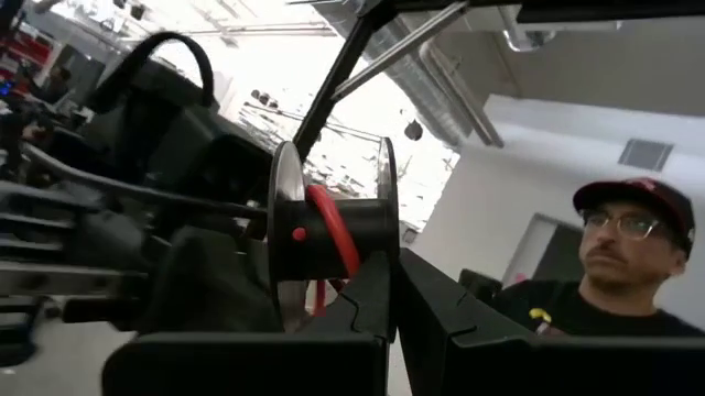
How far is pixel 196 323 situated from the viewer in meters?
0.151

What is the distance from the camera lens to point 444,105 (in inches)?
140.61

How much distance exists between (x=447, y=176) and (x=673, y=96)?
178.9cm

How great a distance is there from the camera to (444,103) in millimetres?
3563

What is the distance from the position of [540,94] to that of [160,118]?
11.627 ft

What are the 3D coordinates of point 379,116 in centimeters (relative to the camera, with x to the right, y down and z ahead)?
(28.9, -99.7, 418.2)

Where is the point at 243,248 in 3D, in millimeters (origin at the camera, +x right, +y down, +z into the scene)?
(-57, 24, 182)

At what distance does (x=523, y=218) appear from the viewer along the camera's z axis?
3.034 m

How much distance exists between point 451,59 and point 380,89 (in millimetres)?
1568

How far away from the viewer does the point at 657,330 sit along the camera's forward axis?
1.998 ft

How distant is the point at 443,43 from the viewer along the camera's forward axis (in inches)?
101.45

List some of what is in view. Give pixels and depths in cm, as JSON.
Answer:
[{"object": "small black spool", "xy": [331, 226], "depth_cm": 11.0}, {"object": "cap", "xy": [633, 196], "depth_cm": 64.5}]

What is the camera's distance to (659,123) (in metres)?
2.617

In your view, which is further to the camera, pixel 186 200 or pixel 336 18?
pixel 336 18

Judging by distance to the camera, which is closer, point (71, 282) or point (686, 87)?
point (71, 282)

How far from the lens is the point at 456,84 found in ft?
9.436

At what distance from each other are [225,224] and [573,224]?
10.329 ft

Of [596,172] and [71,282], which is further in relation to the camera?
[596,172]
